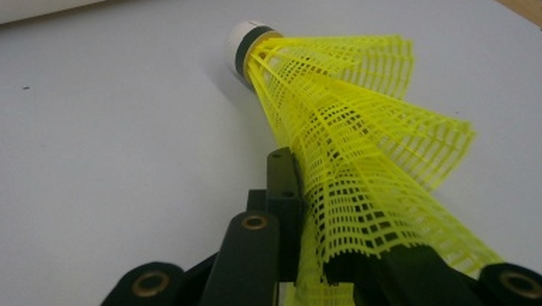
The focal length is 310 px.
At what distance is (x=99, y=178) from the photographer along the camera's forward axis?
11.9 centimetres

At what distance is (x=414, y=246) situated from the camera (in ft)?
0.204

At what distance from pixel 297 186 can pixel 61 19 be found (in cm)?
16.1

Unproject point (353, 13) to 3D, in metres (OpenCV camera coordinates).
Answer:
(0.053, -0.090, 0.196)

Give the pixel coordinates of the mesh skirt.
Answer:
(360,175)

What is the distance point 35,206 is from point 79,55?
0.077 m

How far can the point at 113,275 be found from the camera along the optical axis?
103 millimetres

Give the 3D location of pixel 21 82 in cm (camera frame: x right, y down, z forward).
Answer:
(-11.0, -3.1, 13.7)

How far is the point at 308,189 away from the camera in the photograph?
83 mm

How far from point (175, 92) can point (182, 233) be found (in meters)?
0.068

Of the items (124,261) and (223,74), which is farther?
(223,74)

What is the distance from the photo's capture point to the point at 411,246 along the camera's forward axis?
6.2 centimetres

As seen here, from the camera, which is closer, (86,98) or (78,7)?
(86,98)

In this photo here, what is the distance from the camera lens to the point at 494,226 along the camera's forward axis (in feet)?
0.425

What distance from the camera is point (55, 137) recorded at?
4.94 inches

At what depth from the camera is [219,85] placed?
0.151 m
